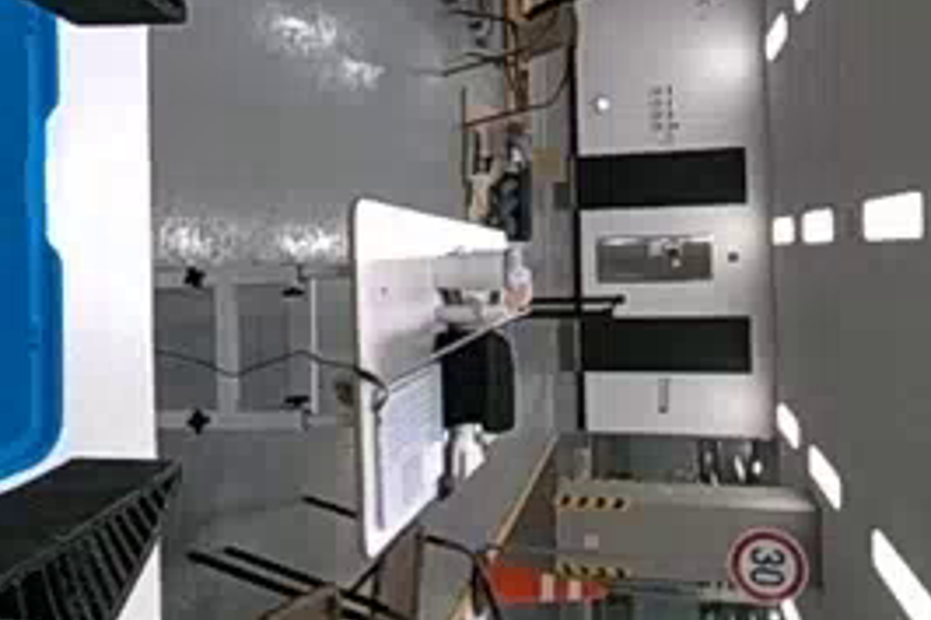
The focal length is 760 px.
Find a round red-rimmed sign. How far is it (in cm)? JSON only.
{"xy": [768, 555], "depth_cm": 457.5}
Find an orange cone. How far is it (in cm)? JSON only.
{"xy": [526, 586], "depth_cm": 470.4}
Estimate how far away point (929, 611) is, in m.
4.384
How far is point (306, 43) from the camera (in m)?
2.726
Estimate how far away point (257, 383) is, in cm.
224.1
